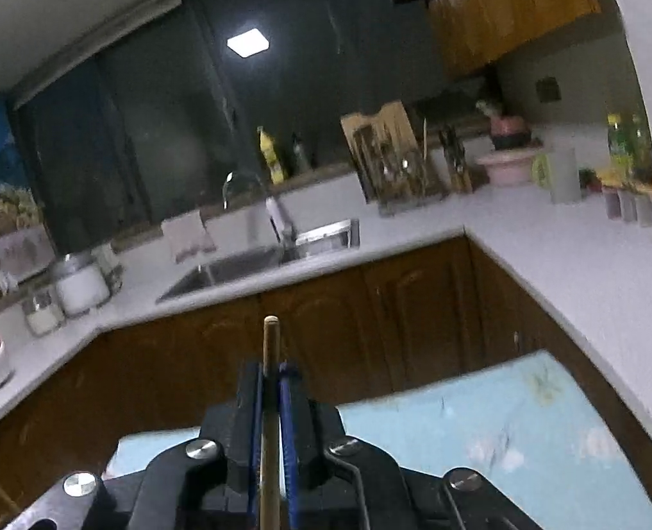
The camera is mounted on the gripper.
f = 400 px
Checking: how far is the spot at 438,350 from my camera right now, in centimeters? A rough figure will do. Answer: It's 133 cm away.
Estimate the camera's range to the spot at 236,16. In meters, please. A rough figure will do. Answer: 1.68 m, roughly.
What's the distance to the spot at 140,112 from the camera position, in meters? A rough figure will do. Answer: Around 1.85 m.
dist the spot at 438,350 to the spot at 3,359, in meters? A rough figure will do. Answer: roughly 1.52 m
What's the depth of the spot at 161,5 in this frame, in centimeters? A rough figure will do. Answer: 161 cm.
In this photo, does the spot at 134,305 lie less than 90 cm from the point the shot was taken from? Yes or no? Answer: no
